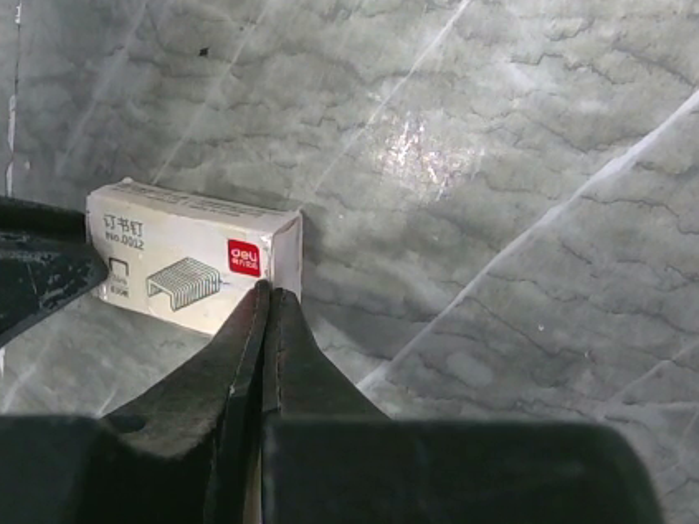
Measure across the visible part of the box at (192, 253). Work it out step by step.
True size ≈ 3.2 cm
Endpoints: (178, 324), (203, 198)
Size in the image = √((203 − 178)² + (324 − 198)²) = 128 px
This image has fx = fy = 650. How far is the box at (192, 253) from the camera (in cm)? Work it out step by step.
Distance from the camera = focal length × true size ÷ size in the image = 650 × 3.2 ÷ 128 = 16.2 cm
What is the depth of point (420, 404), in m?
0.150
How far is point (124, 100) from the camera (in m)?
0.173
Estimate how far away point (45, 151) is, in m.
0.196
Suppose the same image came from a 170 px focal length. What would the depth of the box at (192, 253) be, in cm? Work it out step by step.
Distance from the camera = focal length × true size ÷ size in the image = 170 × 3.2 ÷ 128 = 4.2 cm
